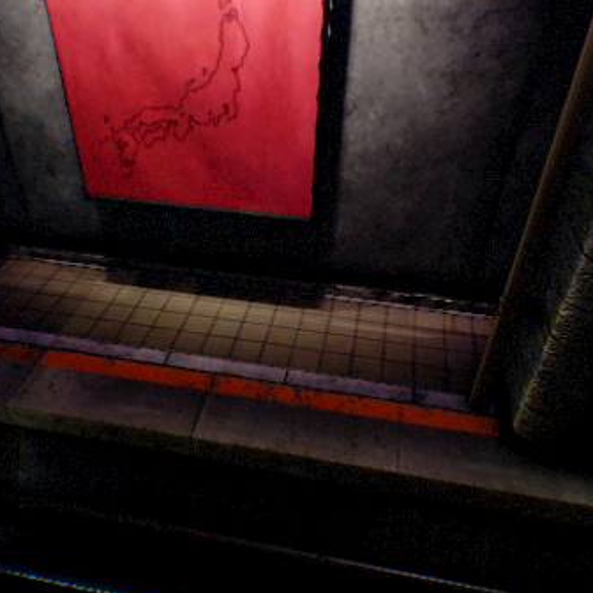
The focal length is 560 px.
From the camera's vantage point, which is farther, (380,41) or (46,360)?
(46,360)

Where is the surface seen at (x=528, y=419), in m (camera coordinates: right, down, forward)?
(2.14, 1.16, 5.29)

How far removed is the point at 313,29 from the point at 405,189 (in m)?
2.14

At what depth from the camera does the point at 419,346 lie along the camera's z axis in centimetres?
666

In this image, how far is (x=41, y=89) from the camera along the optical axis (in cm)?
664

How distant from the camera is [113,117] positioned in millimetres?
5949

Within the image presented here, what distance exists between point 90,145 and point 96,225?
1648 mm

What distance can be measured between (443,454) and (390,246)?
2.69 m

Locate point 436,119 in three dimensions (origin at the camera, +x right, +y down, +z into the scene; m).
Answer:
(1.46, -1.83, 6.09)

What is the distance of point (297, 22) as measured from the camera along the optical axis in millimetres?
5148

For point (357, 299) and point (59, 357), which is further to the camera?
point (357, 299)

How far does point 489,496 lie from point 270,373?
98.6 inches

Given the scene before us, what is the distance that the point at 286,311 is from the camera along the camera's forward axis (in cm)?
712

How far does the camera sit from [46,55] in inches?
252

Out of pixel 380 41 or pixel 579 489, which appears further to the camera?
pixel 380 41

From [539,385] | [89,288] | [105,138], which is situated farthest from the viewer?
[89,288]

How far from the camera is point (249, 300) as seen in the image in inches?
286

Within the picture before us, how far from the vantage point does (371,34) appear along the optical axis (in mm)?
5731

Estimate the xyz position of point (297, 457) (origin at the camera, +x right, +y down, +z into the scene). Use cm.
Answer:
(0, 157, 537)

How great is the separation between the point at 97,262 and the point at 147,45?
329 cm

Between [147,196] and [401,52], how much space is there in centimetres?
309

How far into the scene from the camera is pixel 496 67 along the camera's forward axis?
574 cm

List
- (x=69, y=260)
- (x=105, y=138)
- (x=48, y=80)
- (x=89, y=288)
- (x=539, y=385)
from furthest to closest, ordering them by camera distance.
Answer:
(x=69, y=260), (x=89, y=288), (x=48, y=80), (x=105, y=138), (x=539, y=385)
